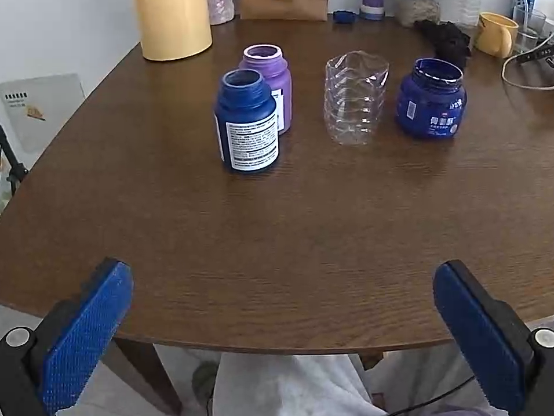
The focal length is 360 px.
<question>In a horizontally flipped copy of this photo, is the yellow mug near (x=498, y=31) to the left or right of the dark blue bottle near (x=247, y=112)?</question>
<answer>Left</answer>
<question>If the dark blue bottle near (x=247, y=112) were moved to the other side of the wide blue jar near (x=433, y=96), which way would it travel in the picture, left or right?</question>
<answer>Right</answer>
<question>In image coordinates where y increases downward, which object has the smaller y value: the yellow mug or the dark blue bottle near (x=247, y=112)?</question>
<answer>The yellow mug</answer>
<question>Would swinging the camera right bring the yellow mug closer to the middle of the image?</question>
<answer>Yes</answer>
<question>If this scene were split into depth-ordered layers for compositing, would the layer for the yellow mug sit above the layer for the wide blue jar?</question>
<answer>No</answer>
